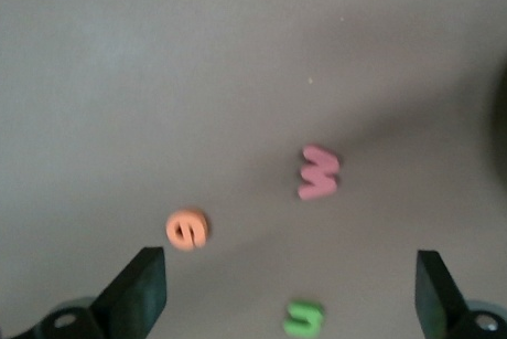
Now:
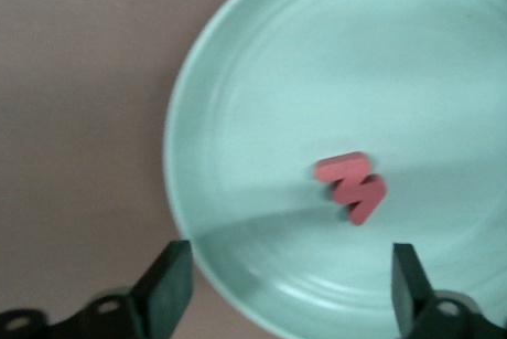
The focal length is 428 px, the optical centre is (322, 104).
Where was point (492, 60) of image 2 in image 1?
out of view
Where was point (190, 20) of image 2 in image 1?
[501, 60]
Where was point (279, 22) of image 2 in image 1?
out of view
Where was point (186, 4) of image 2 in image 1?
[498, 50]
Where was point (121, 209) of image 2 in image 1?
[472, 205]
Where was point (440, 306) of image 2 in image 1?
on the gripper
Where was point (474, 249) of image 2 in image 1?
out of view
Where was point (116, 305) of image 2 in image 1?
on the gripper
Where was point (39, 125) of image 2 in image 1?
[409, 162]
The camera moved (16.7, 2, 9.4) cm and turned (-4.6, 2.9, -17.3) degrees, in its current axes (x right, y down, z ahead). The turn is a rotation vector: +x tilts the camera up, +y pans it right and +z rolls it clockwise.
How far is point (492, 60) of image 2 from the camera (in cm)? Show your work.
Match in image 1: out of view, so can't triangulate
Depth by eye ≈ 18.6 cm
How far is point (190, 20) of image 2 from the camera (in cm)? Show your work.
Match in image 1: (501, 60)
Lens distortion: small
Corrected for the turn = (501, 60) rotated by (4.6, -2.9, 17.3) degrees = (487, 78)
Parallax in x = 487 − 190 = 297 px
Pixels from centre = 487 − 322 = 165 px
Depth = (focal length × move right − pixels from centre × move ahead) ÷ parallax = (428 × 16.7 − 165 × 9.4) ÷ 297 = (7147.6 − 1551) ÷ 297 = 5596.6 ÷ 297 = 18.8 cm
